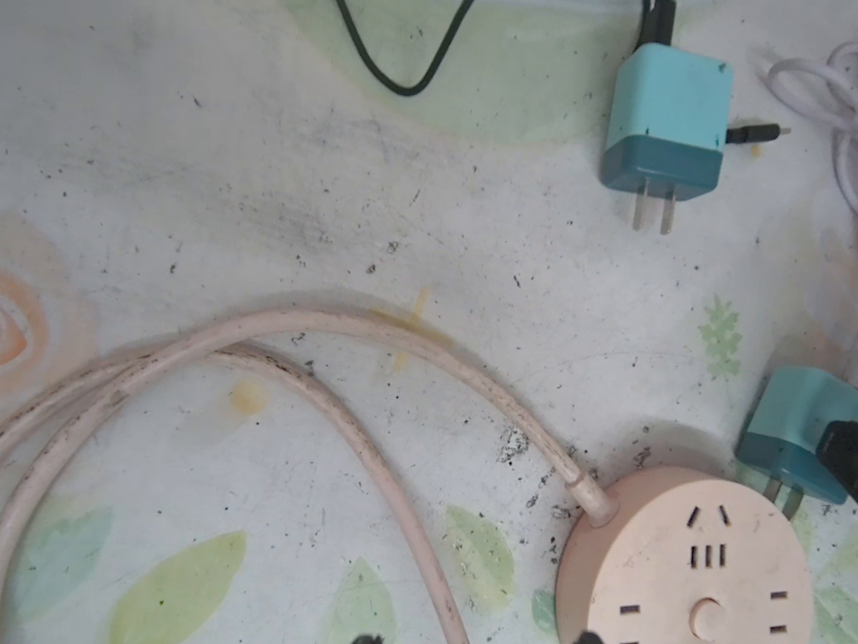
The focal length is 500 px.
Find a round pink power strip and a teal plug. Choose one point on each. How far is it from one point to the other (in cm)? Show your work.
Round pink power strip: at (685, 582), depth: about 18.8 cm
Teal plug: at (804, 400), depth: about 20.6 cm
Difference across the image: about 8.5 cm
Depth difference = 20.6 - 18.8 = 1.8 cm
Distance = sqrt(difference across the image^2 + depth difference^2) = sqrt(8.5^2 + 1.8^2) = 8.7 cm
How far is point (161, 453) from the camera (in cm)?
17.2
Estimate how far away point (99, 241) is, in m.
0.167
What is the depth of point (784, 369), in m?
0.221
